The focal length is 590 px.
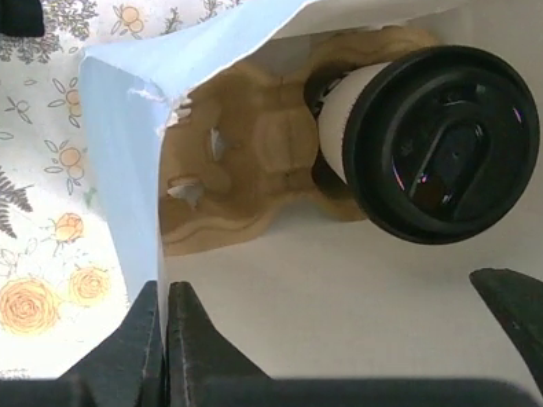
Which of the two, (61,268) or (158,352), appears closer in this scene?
(158,352)

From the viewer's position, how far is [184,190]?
0.35 m

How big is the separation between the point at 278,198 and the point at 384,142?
0.339 feet

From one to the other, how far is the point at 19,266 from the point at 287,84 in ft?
0.64

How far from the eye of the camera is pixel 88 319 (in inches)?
14.35

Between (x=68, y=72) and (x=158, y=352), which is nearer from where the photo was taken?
(x=158, y=352)

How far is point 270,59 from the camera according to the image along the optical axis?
1.128 feet

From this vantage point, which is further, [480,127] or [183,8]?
[183,8]

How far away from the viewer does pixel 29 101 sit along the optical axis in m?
0.34

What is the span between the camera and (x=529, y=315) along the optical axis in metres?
0.18

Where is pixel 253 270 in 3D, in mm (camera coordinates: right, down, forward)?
(-11, 39, 347)

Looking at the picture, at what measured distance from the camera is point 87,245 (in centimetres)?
36.0

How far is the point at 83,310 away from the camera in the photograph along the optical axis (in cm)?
36.3

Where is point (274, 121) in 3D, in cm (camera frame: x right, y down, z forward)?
(0.0, -4.6, 34.1)

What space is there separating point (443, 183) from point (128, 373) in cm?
21.4

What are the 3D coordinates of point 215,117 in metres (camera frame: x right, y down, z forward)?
(-0.034, -0.051, 0.350)

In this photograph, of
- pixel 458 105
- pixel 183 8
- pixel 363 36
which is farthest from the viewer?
pixel 183 8

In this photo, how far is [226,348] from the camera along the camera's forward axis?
9.7 cm

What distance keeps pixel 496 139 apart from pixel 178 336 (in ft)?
0.67

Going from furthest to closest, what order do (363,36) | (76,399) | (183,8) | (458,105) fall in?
(183,8)
(363,36)
(458,105)
(76,399)

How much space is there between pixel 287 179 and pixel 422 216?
0.335ft

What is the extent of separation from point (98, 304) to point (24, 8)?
0.18 m

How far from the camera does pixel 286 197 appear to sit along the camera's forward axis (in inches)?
13.89
